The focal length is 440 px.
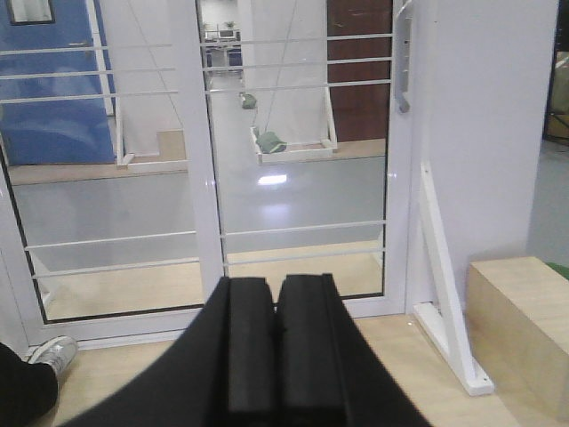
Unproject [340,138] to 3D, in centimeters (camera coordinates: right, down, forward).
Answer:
(21.3, -18.2, 142.0)

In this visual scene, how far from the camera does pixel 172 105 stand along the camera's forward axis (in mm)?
1324

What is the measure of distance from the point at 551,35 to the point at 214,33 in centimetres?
98.2

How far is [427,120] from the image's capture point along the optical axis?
4.666 ft

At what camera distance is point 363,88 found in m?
1.374

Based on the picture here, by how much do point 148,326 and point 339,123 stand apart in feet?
3.118

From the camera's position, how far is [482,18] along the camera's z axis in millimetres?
1327

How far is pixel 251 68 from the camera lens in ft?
4.332

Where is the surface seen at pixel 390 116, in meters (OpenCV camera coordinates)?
(0.367, -0.246, 1.397)

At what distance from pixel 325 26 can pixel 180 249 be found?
845 mm

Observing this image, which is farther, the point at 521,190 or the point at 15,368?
the point at 521,190

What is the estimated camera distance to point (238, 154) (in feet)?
4.589

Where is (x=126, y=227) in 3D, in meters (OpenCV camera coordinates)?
(-0.484, 0.107, 1.445)

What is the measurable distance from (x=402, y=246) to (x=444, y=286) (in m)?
0.253

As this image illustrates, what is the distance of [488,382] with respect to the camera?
1.196 m

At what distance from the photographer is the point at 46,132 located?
133.1cm

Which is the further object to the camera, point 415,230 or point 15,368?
point 415,230

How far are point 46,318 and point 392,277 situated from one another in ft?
3.976

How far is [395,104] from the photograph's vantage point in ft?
4.539

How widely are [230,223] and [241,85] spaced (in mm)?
449
